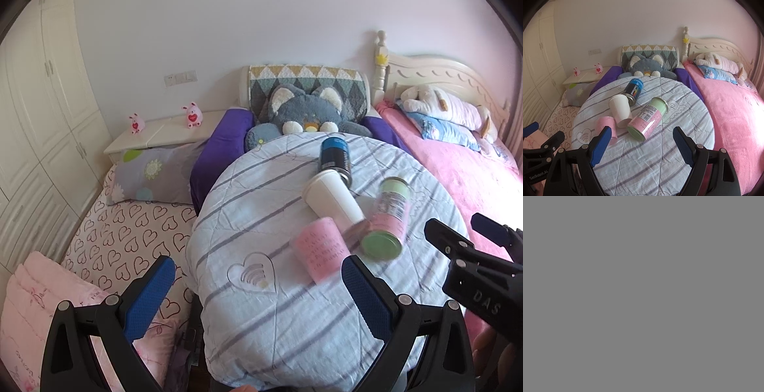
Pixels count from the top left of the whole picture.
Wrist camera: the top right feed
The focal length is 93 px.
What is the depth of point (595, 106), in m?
0.36
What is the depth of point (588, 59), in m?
1.26
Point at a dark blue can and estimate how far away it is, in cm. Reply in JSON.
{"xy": [633, 91], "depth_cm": 34.0}
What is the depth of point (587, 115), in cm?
32.8
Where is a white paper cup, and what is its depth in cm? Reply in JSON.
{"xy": [620, 110], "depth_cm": 27.3}
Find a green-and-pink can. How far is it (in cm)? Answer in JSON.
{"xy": [647, 119], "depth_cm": 23.7}
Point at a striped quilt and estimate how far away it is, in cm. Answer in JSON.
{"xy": [643, 158], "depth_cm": 21.5}
